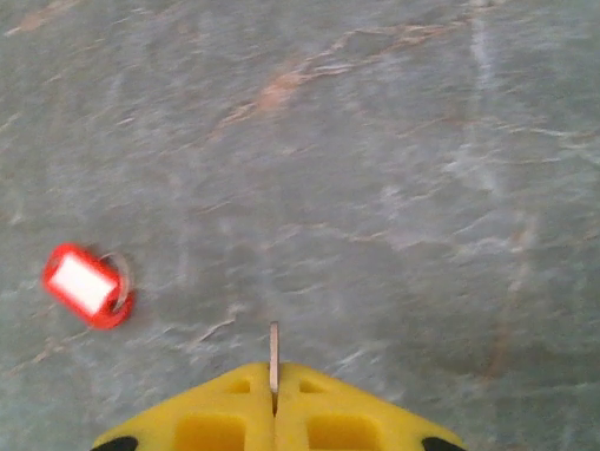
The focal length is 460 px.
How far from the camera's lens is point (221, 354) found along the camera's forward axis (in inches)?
6.02

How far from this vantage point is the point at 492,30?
116 millimetres

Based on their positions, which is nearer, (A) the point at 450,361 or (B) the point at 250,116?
(A) the point at 450,361

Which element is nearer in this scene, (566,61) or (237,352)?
(566,61)

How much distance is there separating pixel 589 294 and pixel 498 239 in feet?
0.072

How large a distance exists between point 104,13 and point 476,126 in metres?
0.168

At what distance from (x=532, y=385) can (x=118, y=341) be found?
143mm

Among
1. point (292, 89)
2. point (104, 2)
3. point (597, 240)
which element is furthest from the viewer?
point (104, 2)

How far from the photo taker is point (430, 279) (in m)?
0.121

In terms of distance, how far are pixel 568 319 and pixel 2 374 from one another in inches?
9.45

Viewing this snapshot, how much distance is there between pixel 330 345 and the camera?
134 mm

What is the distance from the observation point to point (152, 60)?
0.178 metres

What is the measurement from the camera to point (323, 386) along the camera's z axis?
0.081 meters

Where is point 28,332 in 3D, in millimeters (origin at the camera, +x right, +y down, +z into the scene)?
(-127, 50, 210)

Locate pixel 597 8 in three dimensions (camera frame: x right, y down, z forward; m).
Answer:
(0.067, -0.049, 0.106)

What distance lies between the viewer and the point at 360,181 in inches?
5.20

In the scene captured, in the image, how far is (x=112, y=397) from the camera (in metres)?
0.178

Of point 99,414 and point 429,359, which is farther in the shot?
point 99,414

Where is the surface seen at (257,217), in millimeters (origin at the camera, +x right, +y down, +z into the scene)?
(-14, -3, 149)

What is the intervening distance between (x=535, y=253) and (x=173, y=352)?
12.0 cm

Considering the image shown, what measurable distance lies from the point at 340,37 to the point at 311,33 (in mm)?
10

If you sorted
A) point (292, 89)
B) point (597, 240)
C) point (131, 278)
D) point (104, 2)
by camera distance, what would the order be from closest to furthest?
point (597, 240) → point (292, 89) → point (131, 278) → point (104, 2)

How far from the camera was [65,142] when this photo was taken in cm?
20.5
